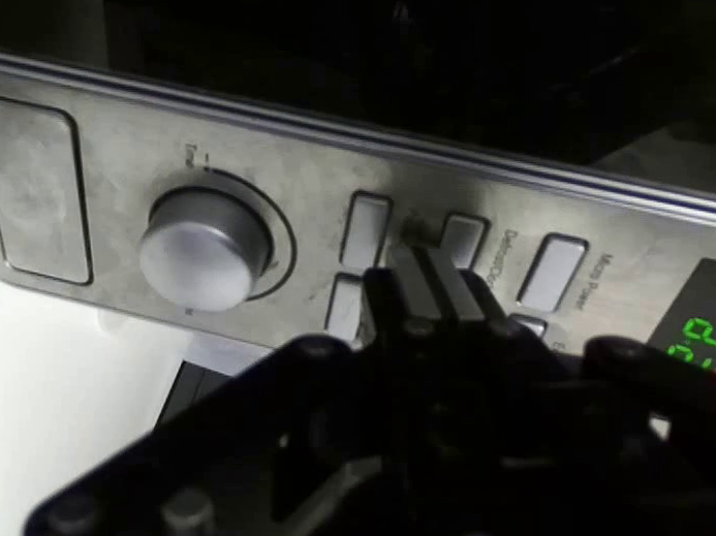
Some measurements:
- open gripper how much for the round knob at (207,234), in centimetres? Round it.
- 3 centimetres.
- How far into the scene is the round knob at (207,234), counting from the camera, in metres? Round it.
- 0.18 metres.
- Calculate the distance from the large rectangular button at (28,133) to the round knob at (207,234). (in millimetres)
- 51 millimetres.
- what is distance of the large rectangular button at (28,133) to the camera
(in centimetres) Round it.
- 18 centimetres.
